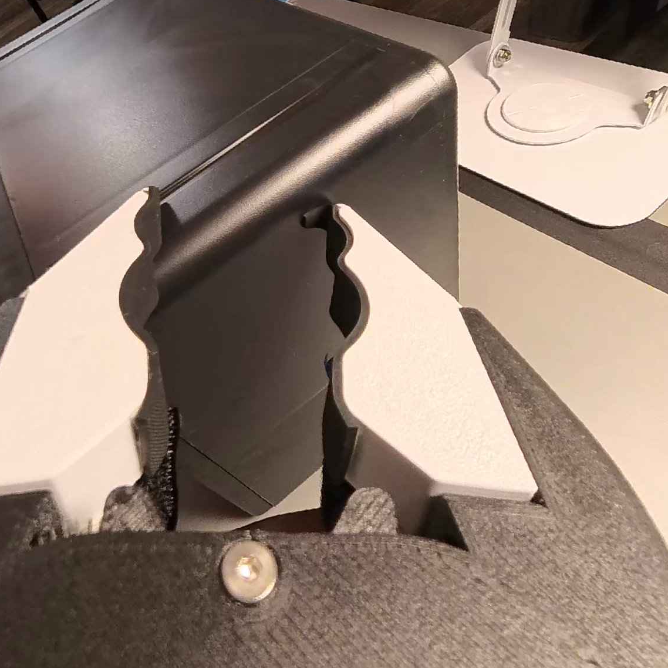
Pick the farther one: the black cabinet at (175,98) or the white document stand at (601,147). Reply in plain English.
Comparing the white document stand at (601,147) and the black cabinet at (175,98), the more distant object is the white document stand.
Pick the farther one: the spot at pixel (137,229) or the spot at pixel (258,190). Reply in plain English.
Comparing the spot at pixel (258,190) and the spot at pixel (137,229), the more distant object is the spot at pixel (258,190).
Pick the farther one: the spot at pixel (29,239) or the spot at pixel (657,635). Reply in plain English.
Comparing the spot at pixel (657,635) and the spot at pixel (29,239), the more distant object is the spot at pixel (29,239).
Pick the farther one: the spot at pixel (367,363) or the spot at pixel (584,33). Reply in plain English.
Comparing the spot at pixel (584,33) and the spot at pixel (367,363), the more distant object is the spot at pixel (584,33).
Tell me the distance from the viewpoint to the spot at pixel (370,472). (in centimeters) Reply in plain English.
The spot at pixel (370,472) has a depth from the camera of 7.8cm.
